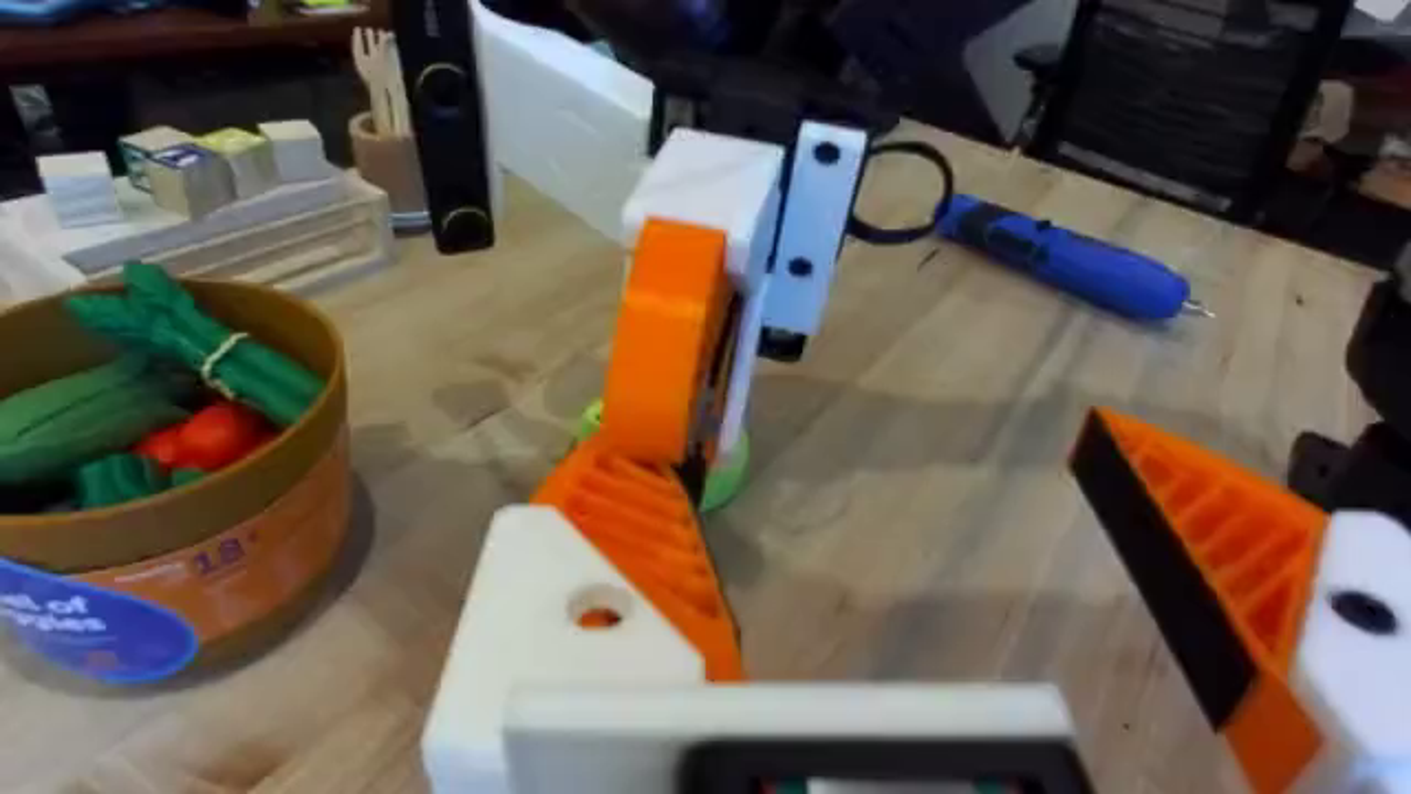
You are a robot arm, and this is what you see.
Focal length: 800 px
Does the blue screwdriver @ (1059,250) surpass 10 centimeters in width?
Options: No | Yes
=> No
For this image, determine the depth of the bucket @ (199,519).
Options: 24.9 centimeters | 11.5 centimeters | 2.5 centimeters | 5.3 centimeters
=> 24.9 centimeters
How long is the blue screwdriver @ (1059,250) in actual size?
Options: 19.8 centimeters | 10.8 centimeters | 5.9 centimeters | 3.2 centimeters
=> 19.8 centimeters
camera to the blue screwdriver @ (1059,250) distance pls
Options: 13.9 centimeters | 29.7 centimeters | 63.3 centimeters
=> 63.3 centimeters
